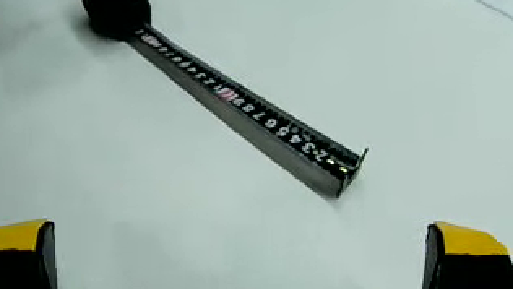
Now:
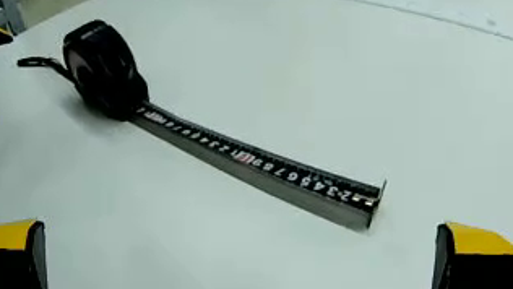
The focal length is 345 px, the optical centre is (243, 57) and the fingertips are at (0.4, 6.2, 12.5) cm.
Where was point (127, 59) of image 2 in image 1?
out of view
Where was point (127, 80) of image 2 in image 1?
[131, 0]
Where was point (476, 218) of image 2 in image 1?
[459, 215]
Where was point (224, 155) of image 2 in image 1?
[208, 88]
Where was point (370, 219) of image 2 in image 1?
[341, 188]
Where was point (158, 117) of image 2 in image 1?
[154, 41]
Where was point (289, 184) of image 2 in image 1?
[265, 131]
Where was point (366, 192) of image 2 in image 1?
[343, 157]
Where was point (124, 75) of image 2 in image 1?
out of view
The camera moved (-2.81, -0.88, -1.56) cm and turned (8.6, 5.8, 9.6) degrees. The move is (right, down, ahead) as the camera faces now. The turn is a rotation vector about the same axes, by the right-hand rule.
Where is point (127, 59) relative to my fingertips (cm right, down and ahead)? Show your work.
In image 1: out of view, so can't triangulate
Estimated depth: about 30.7 cm
Right of the camera: about -10.7 cm
Down from the camera: about 0.1 cm
From the fingertips = (right, down, depth) - fingertips = (-10.7, 0.1, 30.7) - (0.4, 6.2, 12.5) = (-11.1, -6.1, 18.2) cm
Would the fingertips close on that exact spot? no
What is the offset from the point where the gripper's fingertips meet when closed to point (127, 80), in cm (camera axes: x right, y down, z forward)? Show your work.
In image 1: (131, 0)
Lens distortion: small
Without the rotation = (131, 0) rotated by (-8.6, -5.8, -9.6) degrees = (88, 74)
Disparity in x = 88 - 127 = -39 px
Pixels from centre = 88 - 243 = -155 px
Depth = (focal length * move right - pixels from centre * move ahead) / disparity = (345 * (-2.81) - (-155) * (-1.56)) / (-39) = (-969.45 - 241.8) / (-39) = -1211.25 / (-39) = 31.1 cm
Right of the camera: about -10.9 cm
Down from the camera: about 2.1 cm
From the fingertips = (right, down, depth) - fingertips = (-10.9, 2.1, 31.1) - (0.4, 6.2, 12.5) = (-11.3, -4.1, 18.6) cm
Would the fingertips close on that exact spot? no
